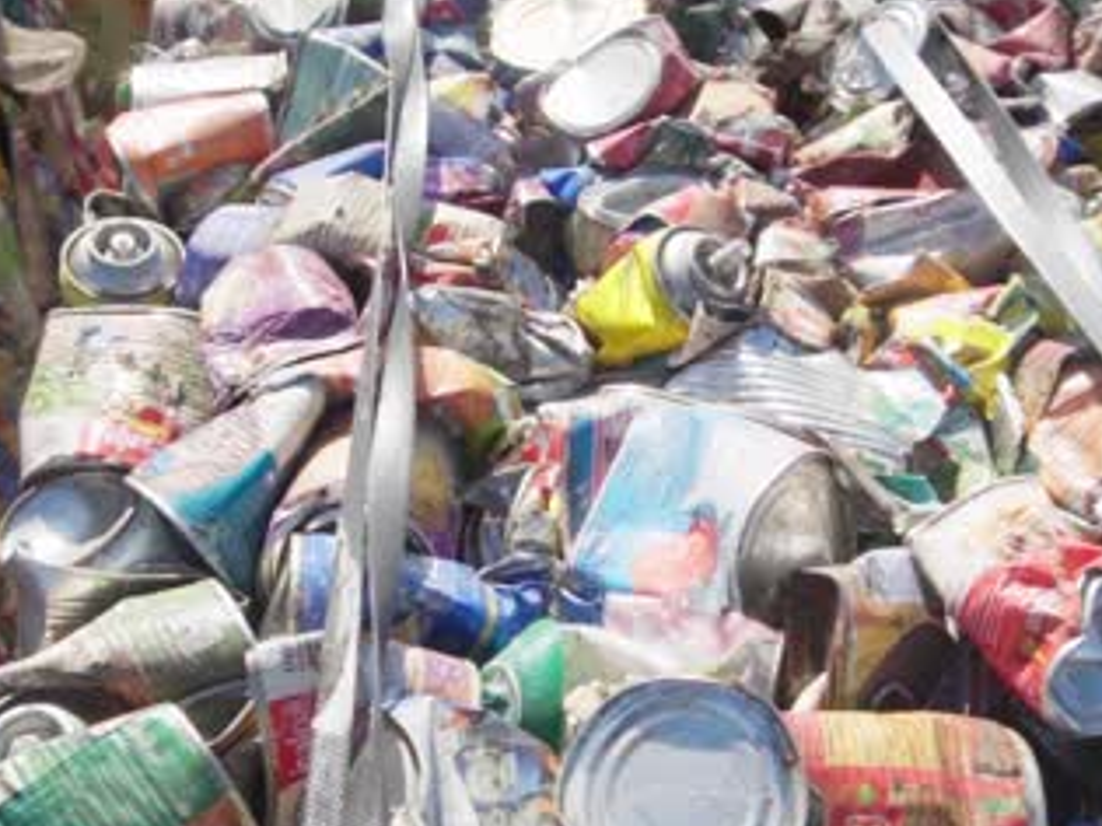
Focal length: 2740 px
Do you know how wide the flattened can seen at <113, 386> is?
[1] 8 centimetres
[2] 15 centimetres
1
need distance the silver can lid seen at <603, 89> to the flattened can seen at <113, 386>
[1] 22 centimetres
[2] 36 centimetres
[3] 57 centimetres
2
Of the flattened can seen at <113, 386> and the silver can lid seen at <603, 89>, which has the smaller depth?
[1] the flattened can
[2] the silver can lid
1
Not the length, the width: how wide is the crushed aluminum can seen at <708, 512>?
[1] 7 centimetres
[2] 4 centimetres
1
